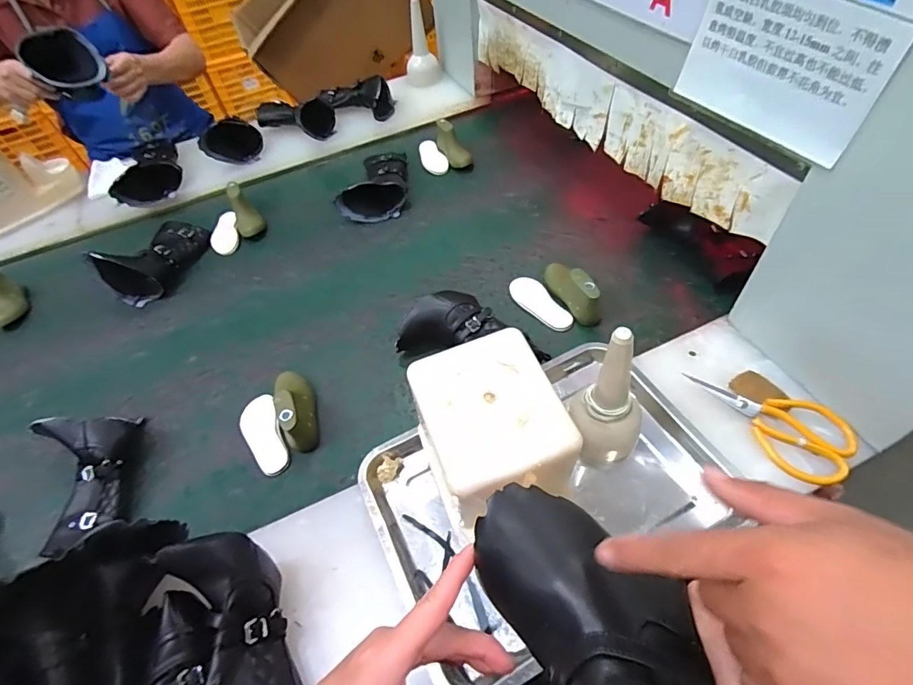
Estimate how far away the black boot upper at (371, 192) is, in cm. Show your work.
Endpoints: (334, 199), (407, 199)
True span ≈ 16.2 cm
Span in the image = 407 - 334 = 73 px
Focal length ≈ 460 px
Depth = focal length · true span / span in the image = 460 · 16.2 / 73 = 102.1 cm
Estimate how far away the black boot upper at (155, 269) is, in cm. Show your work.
Endpoints: (99, 276), (211, 233)
True span ≈ 23.1 cm
Span in the image = √((211 - 99)² + (276 - 233)²) = 120 px
Depth = focal length · true span / span in the image = 460 · 23.1 / 120 = 88.5 cm
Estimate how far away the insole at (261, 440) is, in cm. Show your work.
Endpoints: (252, 399), (275, 476)
True span ≈ 11.7 cm
Span in the image = √((275 - 252)² + (476 - 399)²) = 80 px
Depth = focal length · true span / span in the image = 460 · 11.7 / 80 = 67.3 cm
